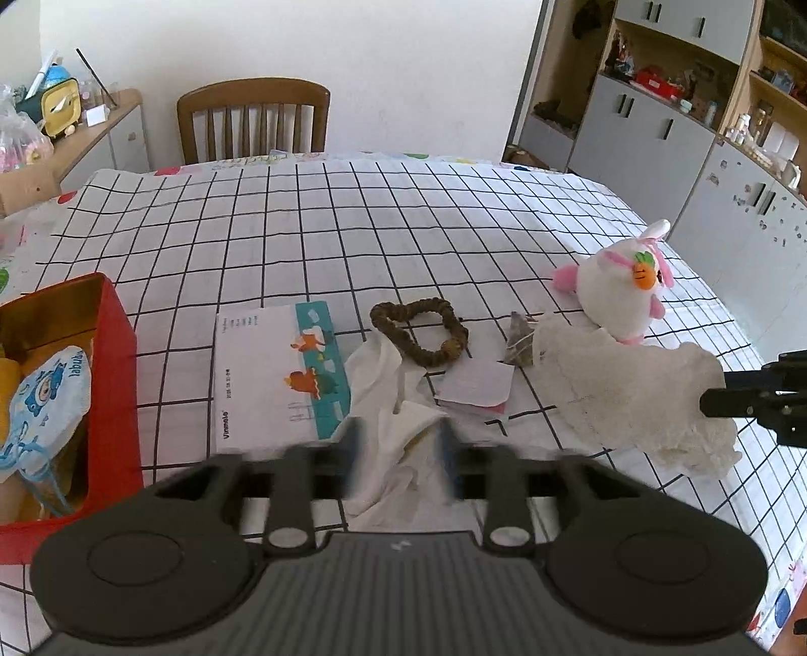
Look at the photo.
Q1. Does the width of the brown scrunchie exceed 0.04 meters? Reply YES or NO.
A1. YES.

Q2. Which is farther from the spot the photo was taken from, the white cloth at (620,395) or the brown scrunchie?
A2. brown scrunchie

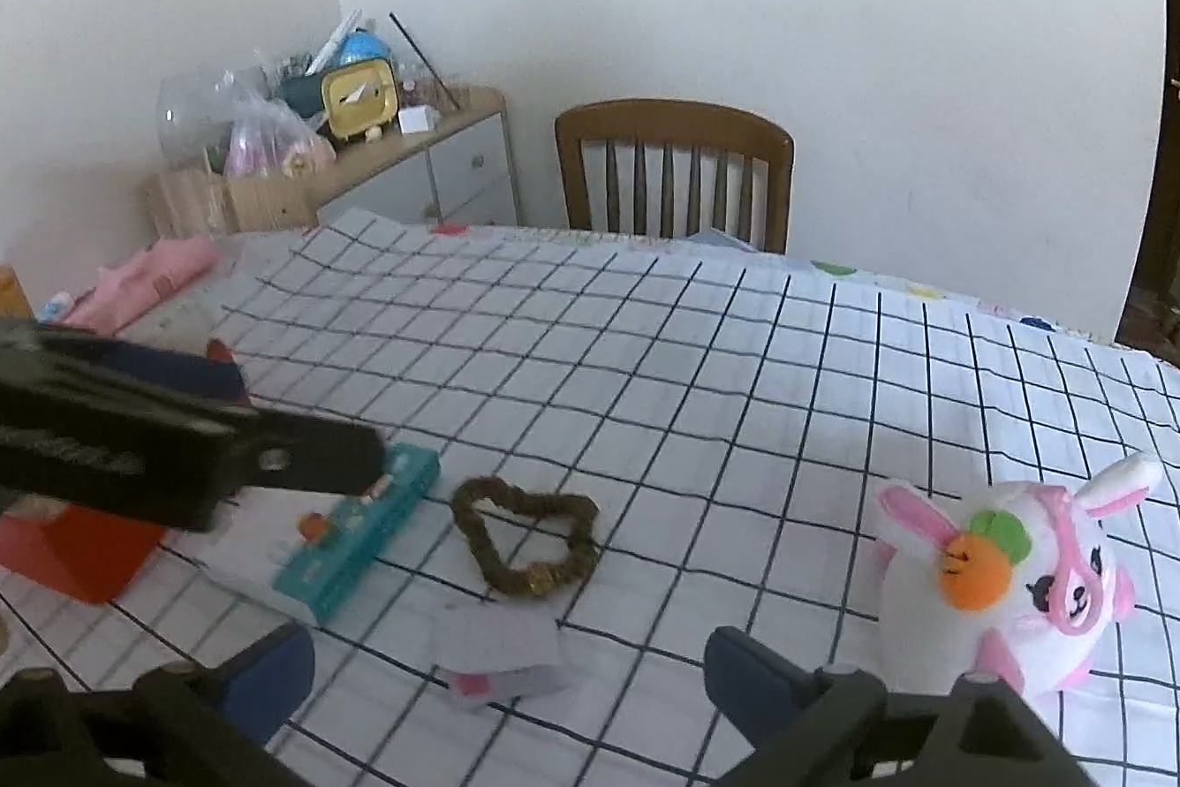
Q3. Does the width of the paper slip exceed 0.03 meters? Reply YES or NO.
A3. YES.

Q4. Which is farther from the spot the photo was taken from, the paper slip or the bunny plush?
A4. paper slip

